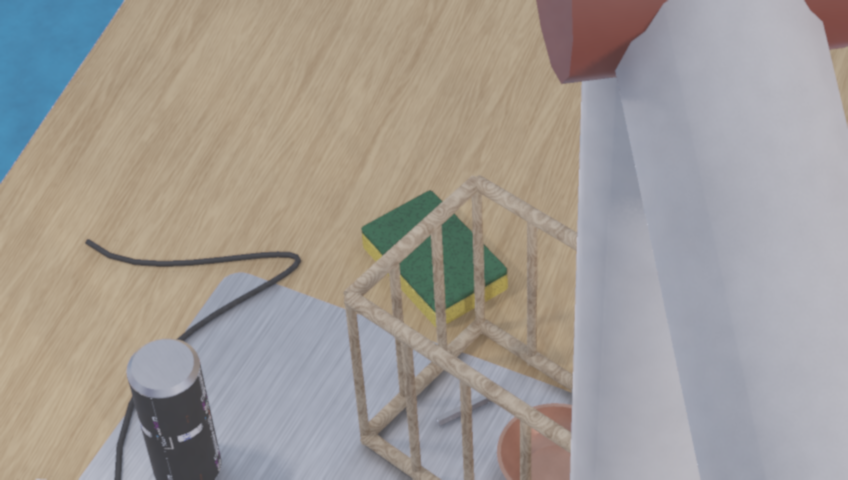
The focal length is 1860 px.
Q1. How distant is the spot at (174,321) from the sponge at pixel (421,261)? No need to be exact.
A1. 0.2 m.

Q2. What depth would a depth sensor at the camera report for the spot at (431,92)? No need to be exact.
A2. 1.7 m.

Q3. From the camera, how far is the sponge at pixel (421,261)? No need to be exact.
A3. 1.5 m.

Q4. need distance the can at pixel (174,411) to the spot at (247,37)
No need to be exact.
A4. 0.5 m.

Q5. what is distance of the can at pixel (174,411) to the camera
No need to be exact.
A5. 1.3 m.

